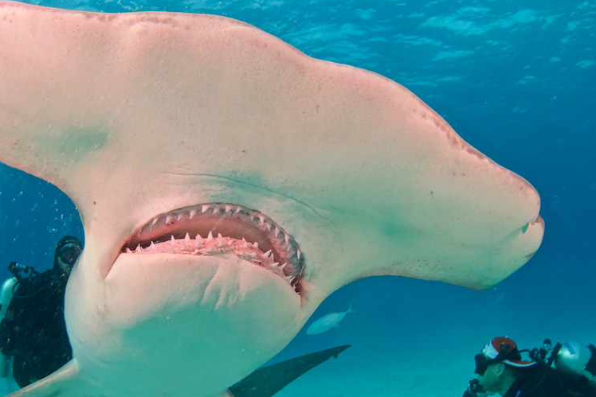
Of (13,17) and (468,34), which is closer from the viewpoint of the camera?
(13,17)

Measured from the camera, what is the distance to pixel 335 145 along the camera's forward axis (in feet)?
5.19

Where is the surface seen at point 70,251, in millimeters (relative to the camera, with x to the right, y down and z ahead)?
(-2377, 557, 4036)

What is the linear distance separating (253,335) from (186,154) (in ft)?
3.25

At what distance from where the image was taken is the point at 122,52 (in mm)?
1324

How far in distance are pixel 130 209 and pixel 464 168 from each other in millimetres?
1403

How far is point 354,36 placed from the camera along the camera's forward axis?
58.5 ft

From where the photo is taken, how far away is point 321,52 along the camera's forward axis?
60.4 ft

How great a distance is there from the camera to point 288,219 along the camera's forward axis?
1.84m

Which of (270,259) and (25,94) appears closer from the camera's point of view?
(25,94)

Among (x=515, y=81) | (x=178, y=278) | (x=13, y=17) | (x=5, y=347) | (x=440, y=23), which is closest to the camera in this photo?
(x=13, y=17)

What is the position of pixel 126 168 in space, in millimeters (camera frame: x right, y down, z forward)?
(-701, -122, 1615)

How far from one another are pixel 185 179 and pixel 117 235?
43 centimetres

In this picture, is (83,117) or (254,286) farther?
(254,286)

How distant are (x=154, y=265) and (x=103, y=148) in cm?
52

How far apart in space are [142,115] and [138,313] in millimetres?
922

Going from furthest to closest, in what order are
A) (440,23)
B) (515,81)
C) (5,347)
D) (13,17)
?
1. (515,81)
2. (440,23)
3. (5,347)
4. (13,17)

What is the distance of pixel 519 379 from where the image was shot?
13.6ft

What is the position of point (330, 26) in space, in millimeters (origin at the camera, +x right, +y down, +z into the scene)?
(1266, -6989, 17197)

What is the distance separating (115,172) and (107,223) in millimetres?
256

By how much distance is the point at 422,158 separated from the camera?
164 centimetres

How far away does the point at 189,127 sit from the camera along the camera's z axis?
1510 millimetres

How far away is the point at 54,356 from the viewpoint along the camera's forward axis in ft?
13.8
